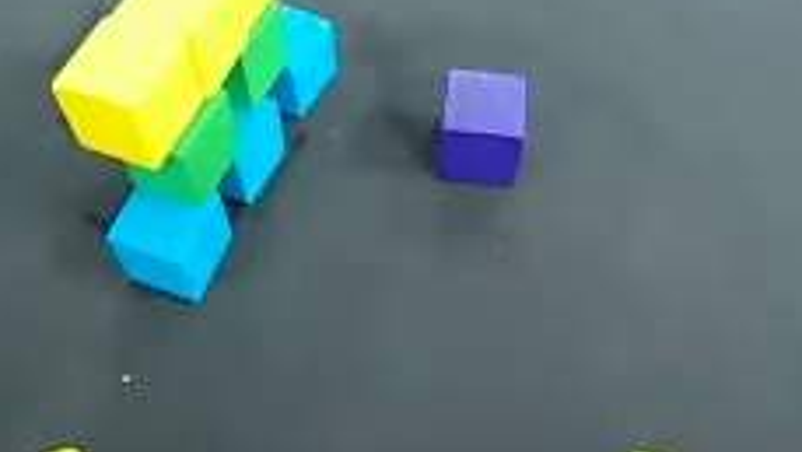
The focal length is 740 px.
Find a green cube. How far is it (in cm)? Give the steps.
Location: (197, 162)
Opposite edges: (155, 192), (234, 128)
Size in pixels = sqrt((234 - 155)^2 + (192 - 128)^2) = 102 px
True size: about 3.4 cm
Depth = focal length * true size / size in pixels = 740 * 3.4 / 102 = 24.7 cm
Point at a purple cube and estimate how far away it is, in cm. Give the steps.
Location: (485, 106)
Opposite edges: (476, 183), (487, 75)
Size in pixels = sqrt((487 - 476)^2 + (183 - 75)^2) = 109 px
True size: about 4.1 cm
Depth = focal length * true size / size in pixels = 740 * 4.1 / 109 = 27.8 cm
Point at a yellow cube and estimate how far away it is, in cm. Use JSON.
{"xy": [127, 92], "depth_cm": 19.6}
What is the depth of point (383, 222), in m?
0.273
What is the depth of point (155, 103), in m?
0.202
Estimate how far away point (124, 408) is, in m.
0.236
